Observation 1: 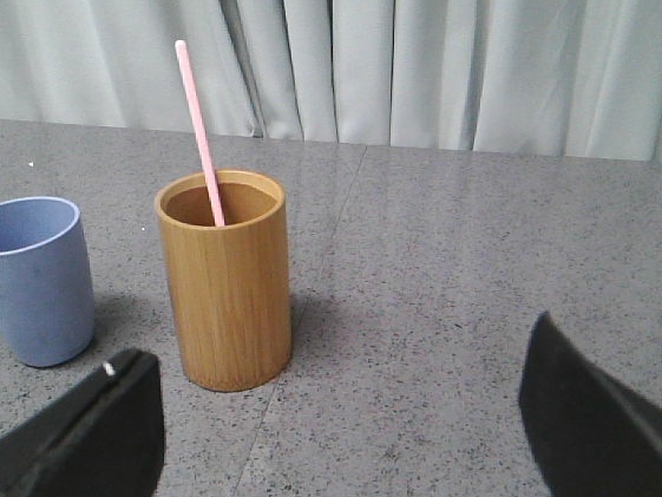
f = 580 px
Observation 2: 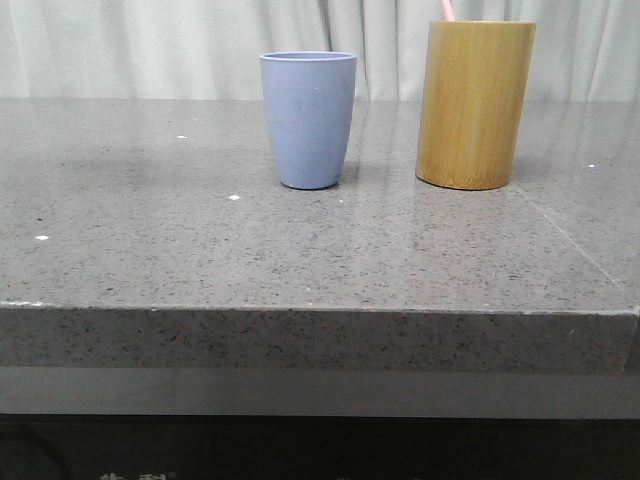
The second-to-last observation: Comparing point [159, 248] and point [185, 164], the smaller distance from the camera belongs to point [159, 248].
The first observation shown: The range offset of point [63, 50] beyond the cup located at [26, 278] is four hundred thirty-two millimetres.
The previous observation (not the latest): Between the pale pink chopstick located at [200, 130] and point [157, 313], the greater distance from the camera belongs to point [157, 313].
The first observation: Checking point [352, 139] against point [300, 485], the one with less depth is point [300, 485].
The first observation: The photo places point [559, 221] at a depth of six hundred millimetres.
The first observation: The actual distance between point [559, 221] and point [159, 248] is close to four hundred two millimetres.
